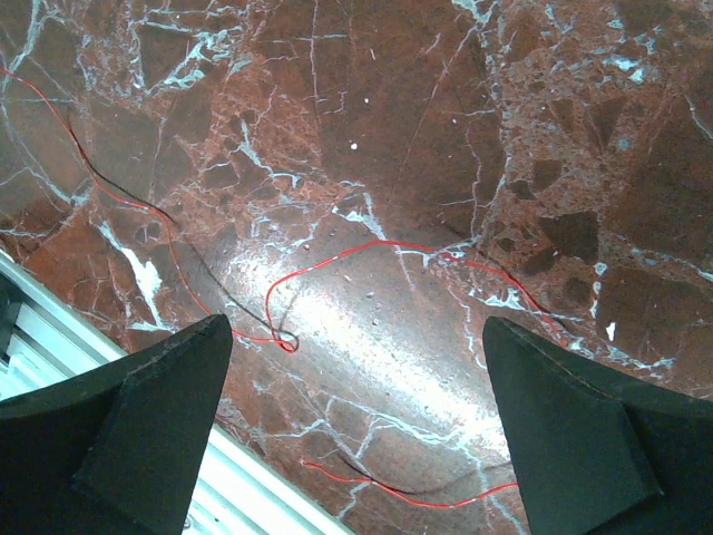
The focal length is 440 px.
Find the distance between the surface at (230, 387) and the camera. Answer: 11.3 inches
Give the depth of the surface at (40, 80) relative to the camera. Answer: 11.9 inches
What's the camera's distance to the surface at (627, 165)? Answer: 7.9 inches
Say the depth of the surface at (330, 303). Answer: 10.1 inches
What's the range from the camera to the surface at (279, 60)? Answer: 9.7 inches
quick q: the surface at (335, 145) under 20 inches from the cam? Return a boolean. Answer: true
